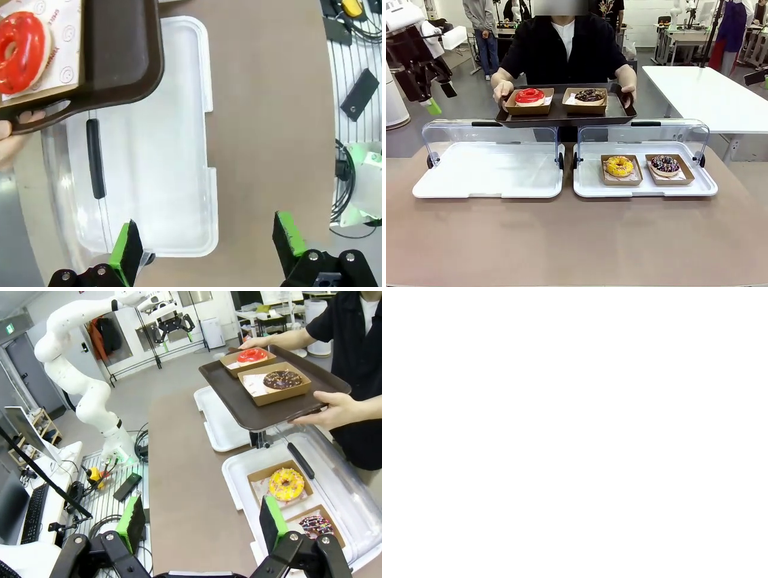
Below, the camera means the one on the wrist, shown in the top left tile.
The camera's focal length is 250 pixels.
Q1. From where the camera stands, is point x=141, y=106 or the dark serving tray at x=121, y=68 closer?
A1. the dark serving tray at x=121, y=68

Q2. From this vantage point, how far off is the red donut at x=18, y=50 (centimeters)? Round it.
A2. 19 cm

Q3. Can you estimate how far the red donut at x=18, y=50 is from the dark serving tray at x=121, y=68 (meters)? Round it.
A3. 0.11 m

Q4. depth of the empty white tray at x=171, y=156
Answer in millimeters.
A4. 451 mm

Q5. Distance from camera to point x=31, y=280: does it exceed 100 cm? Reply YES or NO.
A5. YES

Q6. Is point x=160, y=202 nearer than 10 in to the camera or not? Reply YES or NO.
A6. NO

